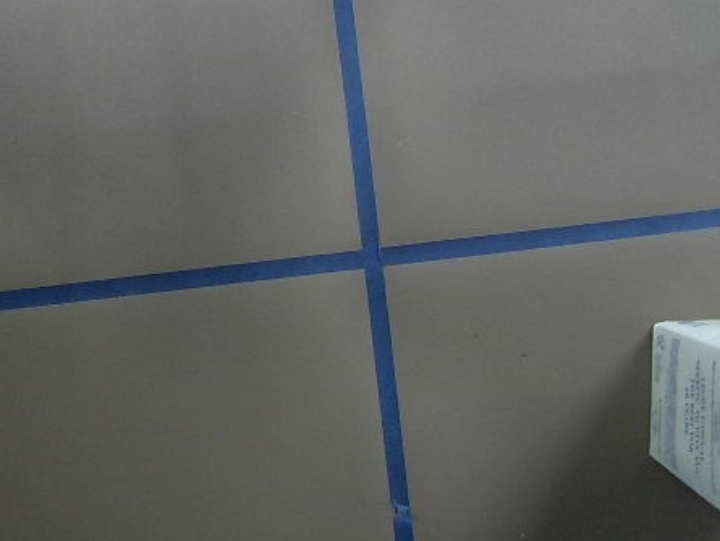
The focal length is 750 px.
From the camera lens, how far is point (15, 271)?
15.65 inches

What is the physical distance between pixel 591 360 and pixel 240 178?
0.206 meters

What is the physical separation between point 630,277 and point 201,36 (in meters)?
0.255

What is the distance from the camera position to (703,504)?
397 mm

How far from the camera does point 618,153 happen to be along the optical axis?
0.383 metres

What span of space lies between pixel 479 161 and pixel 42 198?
0.226 metres

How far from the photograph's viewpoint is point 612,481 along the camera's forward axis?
39.6cm

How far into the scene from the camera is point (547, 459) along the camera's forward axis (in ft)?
1.301

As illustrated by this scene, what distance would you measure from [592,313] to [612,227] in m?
0.046

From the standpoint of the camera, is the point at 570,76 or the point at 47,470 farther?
the point at 47,470

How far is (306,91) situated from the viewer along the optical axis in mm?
385

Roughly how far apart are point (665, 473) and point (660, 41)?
0.227 meters

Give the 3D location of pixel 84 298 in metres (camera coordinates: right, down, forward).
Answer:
(-0.142, 0.014, 0.398)

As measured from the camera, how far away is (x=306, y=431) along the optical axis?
15.72 inches

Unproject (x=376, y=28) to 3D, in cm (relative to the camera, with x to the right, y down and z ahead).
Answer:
(0.8, -12.5, 38.2)

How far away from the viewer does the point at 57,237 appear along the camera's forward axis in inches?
15.57

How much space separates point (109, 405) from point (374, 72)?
8.68 inches

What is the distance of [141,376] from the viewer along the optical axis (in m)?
0.400

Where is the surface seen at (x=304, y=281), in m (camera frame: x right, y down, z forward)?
(-0.028, 0.005, 0.393)
